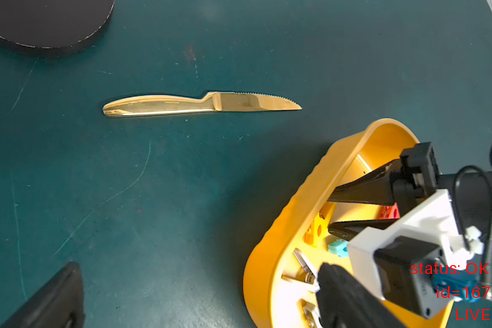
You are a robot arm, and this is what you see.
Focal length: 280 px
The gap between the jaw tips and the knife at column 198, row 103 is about 198 mm.
